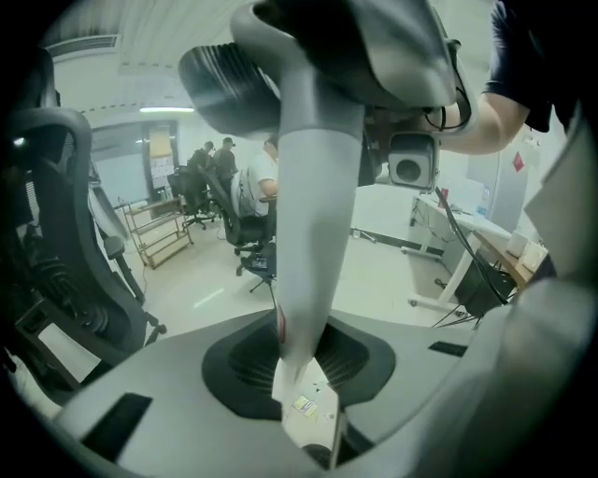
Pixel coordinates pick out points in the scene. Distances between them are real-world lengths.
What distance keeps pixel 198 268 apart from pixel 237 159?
2548 mm

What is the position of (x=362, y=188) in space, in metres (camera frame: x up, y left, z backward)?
(0.624, -0.931, -1.750)

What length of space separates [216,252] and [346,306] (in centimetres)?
151.2

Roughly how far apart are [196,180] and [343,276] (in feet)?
8.113

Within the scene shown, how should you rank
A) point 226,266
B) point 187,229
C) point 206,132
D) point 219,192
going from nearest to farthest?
point 219,192 → point 226,266 → point 187,229 → point 206,132

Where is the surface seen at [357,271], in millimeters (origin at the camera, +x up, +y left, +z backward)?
(-380, -648, -1329)

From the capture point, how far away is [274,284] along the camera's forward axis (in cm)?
116.0

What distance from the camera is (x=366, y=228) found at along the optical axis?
1.905 m

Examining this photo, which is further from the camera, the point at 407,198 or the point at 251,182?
the point at 407,198

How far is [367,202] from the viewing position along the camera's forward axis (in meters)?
1.773

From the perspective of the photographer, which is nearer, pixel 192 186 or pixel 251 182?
pixel 251 182

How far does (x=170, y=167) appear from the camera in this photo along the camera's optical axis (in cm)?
283.5

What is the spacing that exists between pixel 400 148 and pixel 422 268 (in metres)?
1.935

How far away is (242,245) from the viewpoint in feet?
3.763

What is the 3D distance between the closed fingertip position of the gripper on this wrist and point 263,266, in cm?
80.6

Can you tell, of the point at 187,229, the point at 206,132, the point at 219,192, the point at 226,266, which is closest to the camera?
the point at 219,192

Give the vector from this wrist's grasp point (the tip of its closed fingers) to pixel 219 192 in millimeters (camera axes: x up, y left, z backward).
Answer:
(340, 524, -782)

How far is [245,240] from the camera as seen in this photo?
111.0 cm

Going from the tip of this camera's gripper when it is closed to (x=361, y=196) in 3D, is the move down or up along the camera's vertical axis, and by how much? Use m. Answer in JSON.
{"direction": "up", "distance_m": 0.571}

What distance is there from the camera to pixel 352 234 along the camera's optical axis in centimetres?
201.2

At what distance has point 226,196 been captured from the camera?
0.994 meters

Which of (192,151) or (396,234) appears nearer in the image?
(396,234)

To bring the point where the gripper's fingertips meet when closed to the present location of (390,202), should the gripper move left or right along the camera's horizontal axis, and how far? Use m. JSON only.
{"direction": "right", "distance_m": 1.256}

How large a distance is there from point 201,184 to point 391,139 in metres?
2.604

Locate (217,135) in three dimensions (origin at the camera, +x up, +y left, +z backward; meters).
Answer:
(2.508, 1.942, -2.899)

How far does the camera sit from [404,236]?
5.379ft

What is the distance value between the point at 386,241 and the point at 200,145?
4.826 meters
